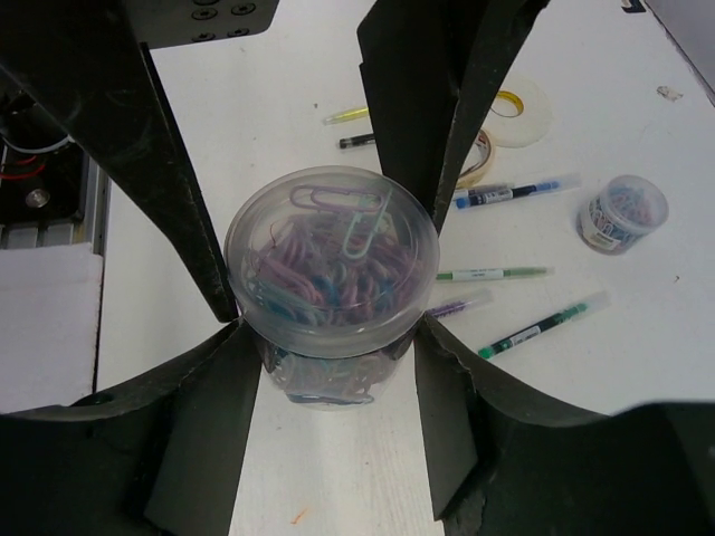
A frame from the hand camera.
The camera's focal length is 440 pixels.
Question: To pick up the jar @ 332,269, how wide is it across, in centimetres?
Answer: 6 centimetres

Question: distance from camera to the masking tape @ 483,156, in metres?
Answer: 0.46 metres

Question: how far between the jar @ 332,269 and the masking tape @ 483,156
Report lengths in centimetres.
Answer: 39 centimetres

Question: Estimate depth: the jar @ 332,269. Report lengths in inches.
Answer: 5 inches

